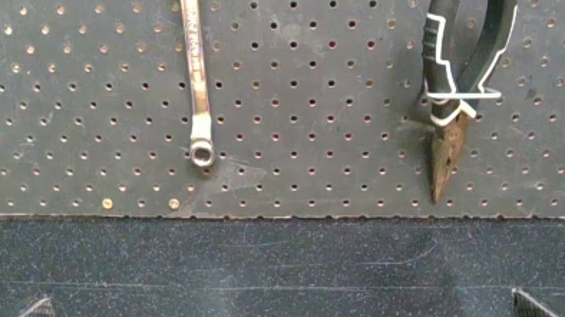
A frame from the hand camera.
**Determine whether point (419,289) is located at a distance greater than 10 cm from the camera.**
Yes

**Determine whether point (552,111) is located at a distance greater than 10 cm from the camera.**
Yes

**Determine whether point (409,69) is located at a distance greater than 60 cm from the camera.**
No

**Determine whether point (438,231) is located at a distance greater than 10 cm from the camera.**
Yes

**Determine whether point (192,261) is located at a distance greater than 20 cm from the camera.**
Yes

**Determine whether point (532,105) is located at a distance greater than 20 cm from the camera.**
Yes

